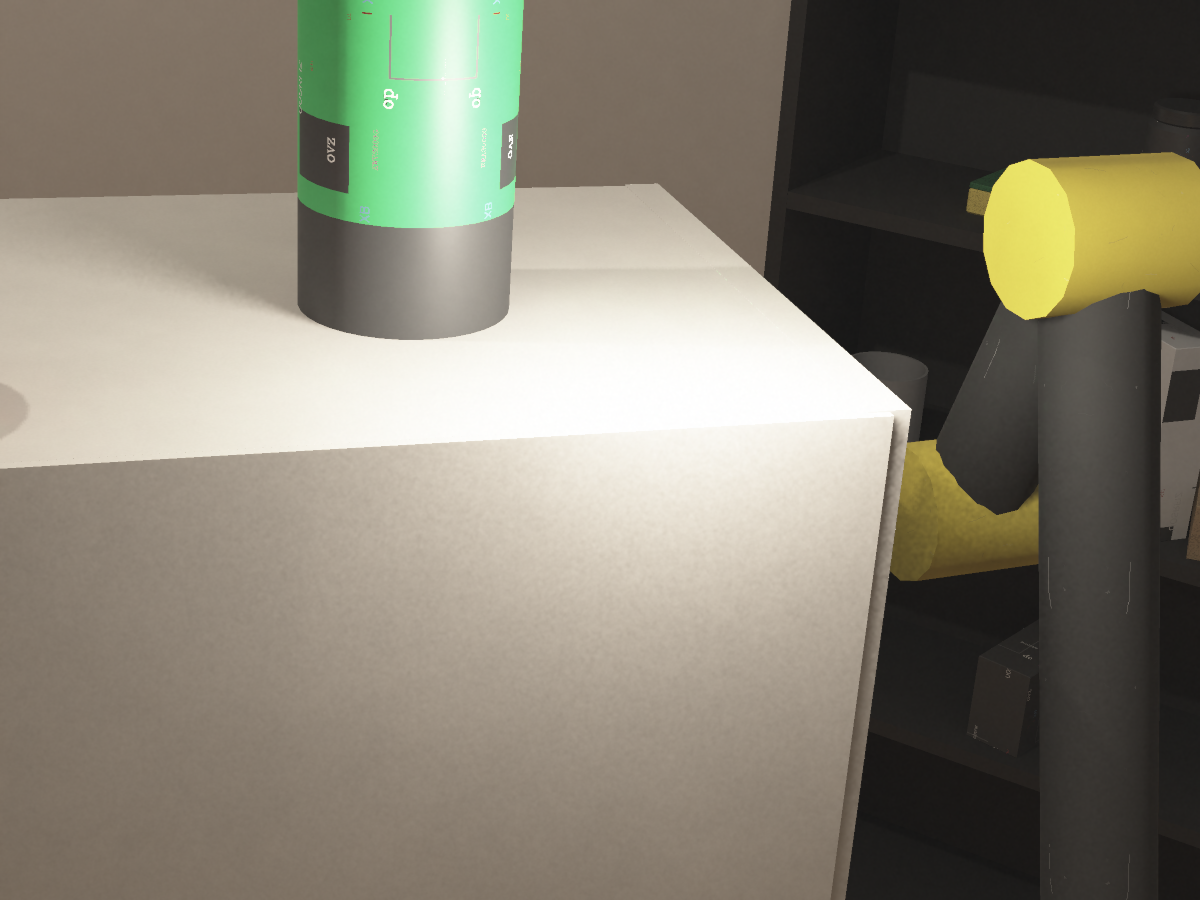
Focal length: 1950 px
Q: Guess how far point 26,208 is from the lens. (in millimeters) Roughly is fine. Return JSON.
A: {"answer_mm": 781}
Q: Please tell me the depth of point 511,73 as seen from the camera. (in millimeters) Roughly is fine. Return JSON.
A: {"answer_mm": 659}
Q: Along the viewing direction, how far away is point 502,760 in millimeters? Roughly is fine. Return JSON.
A: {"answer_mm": 644}
Q: How far apart, point to point, are point 770,717 and point 1034,202 in millimeters? Roughly is fine. Return JSON.
A: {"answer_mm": 218}
